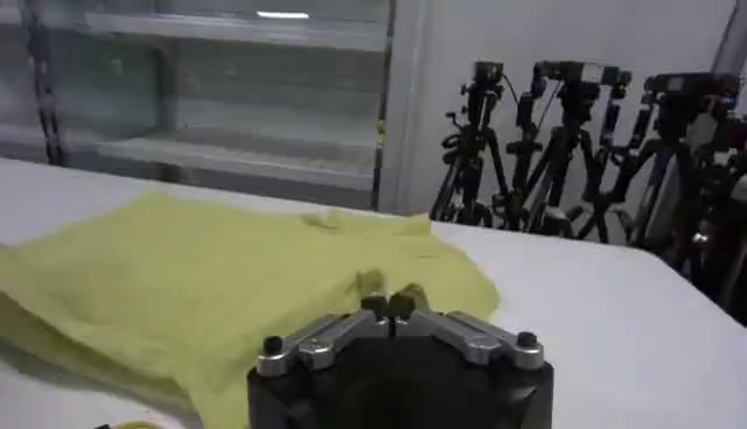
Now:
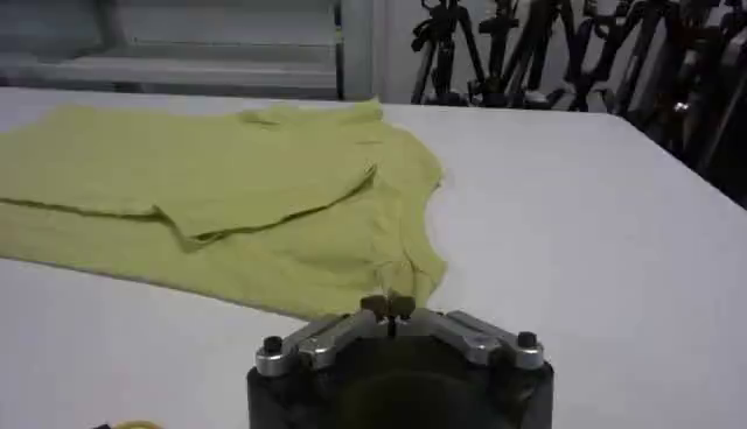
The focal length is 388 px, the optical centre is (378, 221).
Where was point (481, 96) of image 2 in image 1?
[503, 208]
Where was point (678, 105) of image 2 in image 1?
[697, 236]
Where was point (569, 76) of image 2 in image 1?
[587, 196]
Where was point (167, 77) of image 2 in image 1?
[213, 164]
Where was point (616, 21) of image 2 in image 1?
[630, 152]
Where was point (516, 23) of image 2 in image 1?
[540, 147]
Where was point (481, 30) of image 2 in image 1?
[508, 151]
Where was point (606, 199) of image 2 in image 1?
[661, 348]
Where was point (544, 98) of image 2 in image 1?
[564, 215]
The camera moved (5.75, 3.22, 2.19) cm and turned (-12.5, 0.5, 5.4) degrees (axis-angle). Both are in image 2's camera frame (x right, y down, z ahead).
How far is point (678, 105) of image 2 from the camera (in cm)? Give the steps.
Match in image 1: (697, 236)
Lens distortion: small
Without the rotation = (697, 236) rotated by (12.5, -0.5, -5.4) degrees = (695, 120)
Shift in x = 695 - 678 = 17 px
Pixels from centre = 695 - 378 = 317 px
Depth = (focal length * move right - pixels from centre * move ahead) / shift = (388 * 5.75 - 317 * 2.19) / 17 = (2231 - 694.23) / 17 = 1536.77 / 17 = 90.4 cm
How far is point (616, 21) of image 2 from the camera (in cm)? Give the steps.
Match in image 1: (630, 152)
Lens distortion: small
Without the rotation = (630, 152) rotated by (12.5, -0.5, -5.4) degrees = (631, 35)
Shift in x = 631 - 616 = 15 px
Pixels from centre = 631 - 378 = 253 px
Depth = (focal length * move right - pixels from centre * move ahead) / shift = (388 * 5.75 - 253 * 2.19) / 15 = (2231 - 554.07) / 15 = 1676.93 / 15 = 111.8 cm
